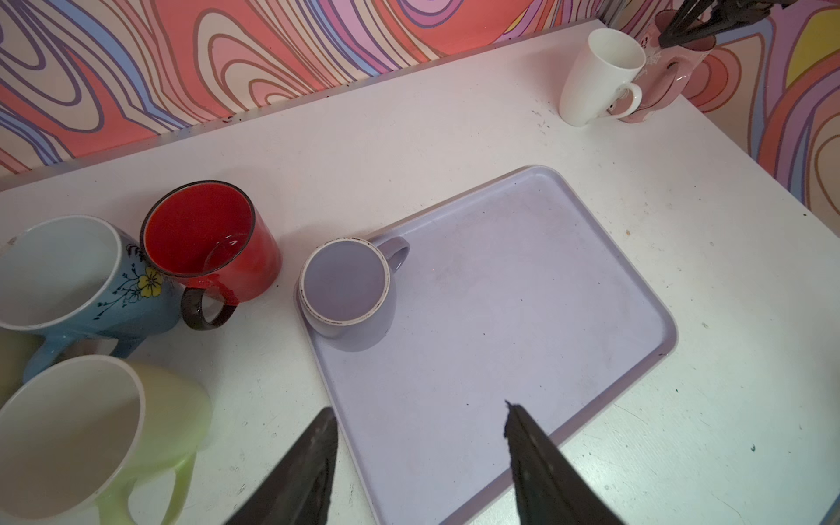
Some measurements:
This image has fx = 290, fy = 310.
The left/right displacement of the red mug at (x=208, y=243) relative to the tool tip is 22 cm to the left.
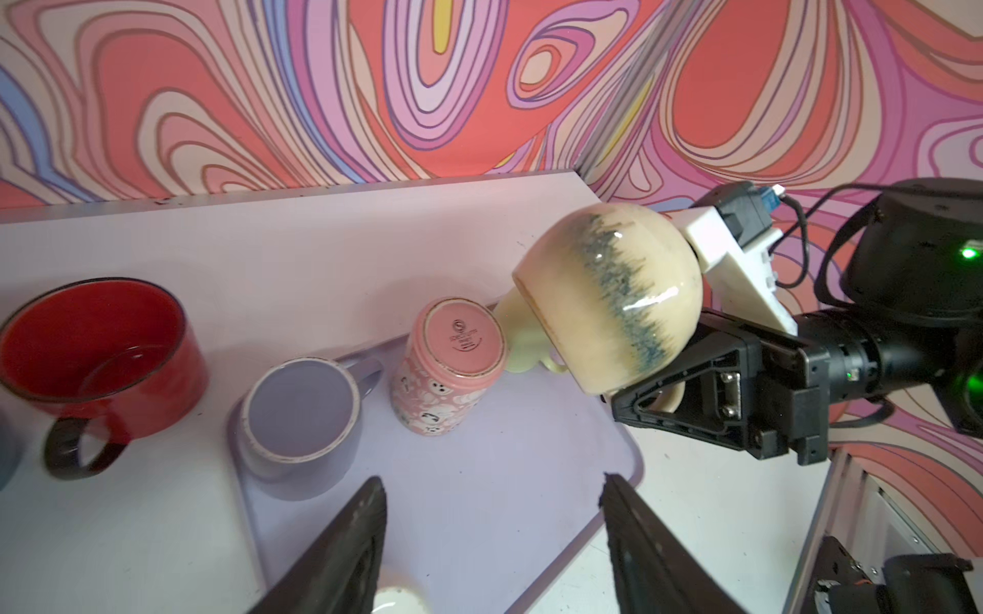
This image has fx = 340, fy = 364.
The left/right displacement of the red mug at (x=100, y=354) relative to the tool tip is 31 cm to the left.
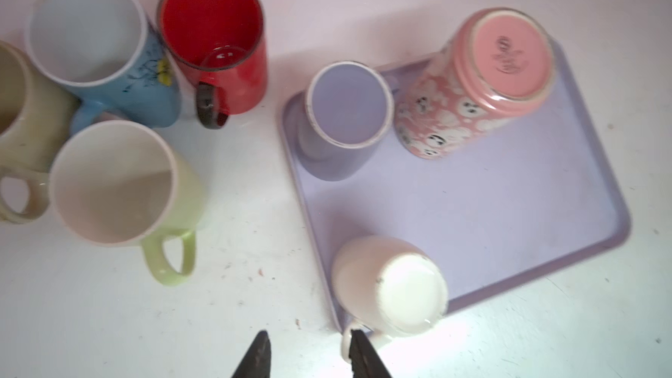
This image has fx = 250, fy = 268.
The left/right displacement of the purple mug at (x=344, y=124) relative to the tool tip is 3 cm to the right.
